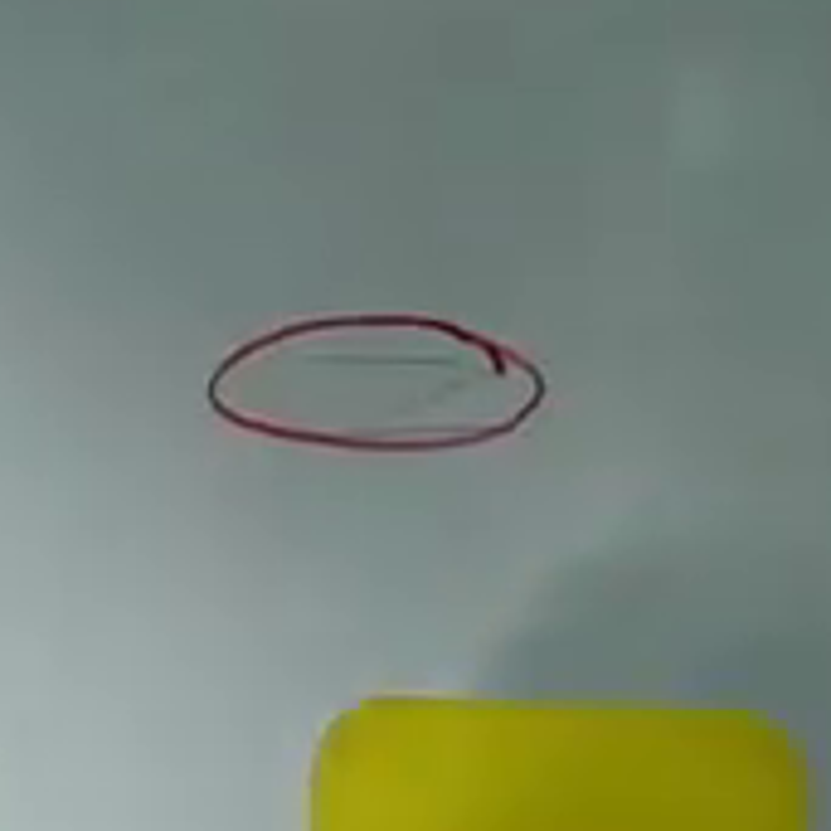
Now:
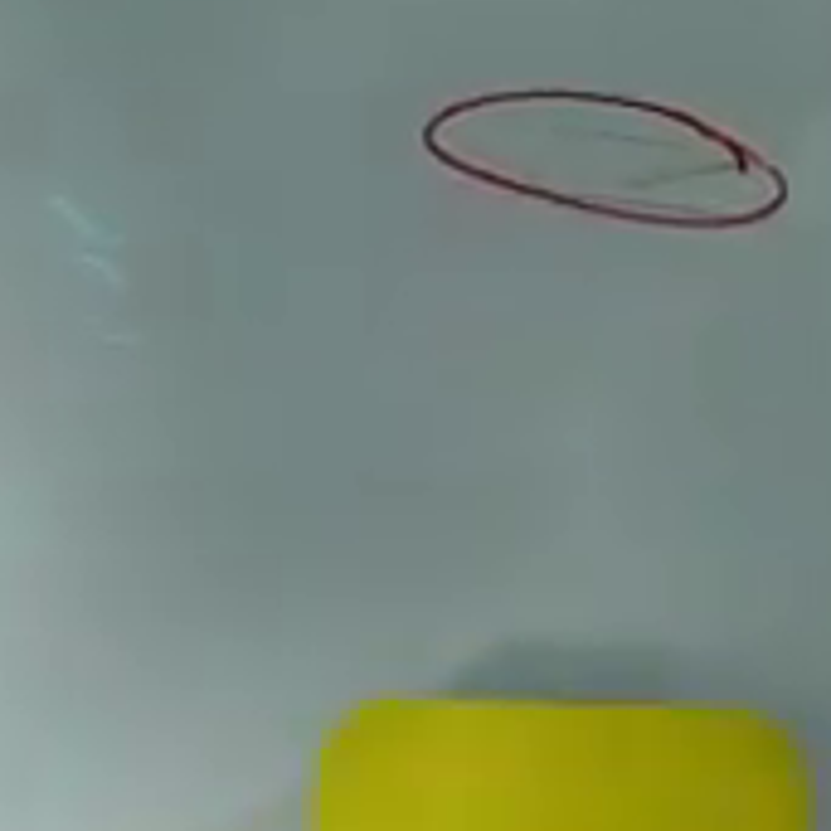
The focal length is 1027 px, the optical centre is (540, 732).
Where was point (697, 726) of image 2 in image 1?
moved
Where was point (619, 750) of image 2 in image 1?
moved
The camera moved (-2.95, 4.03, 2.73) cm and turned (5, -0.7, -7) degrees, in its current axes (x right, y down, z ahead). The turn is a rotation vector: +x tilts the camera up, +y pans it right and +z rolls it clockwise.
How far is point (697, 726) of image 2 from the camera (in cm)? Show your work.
Same point in image 1: it moved, so can't triangulate
Depth ≈ 9.3 cm
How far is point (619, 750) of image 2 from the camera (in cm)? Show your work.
Same point in image 1: it moved, so can't triangulate
Depth ≈ 9.3 cm
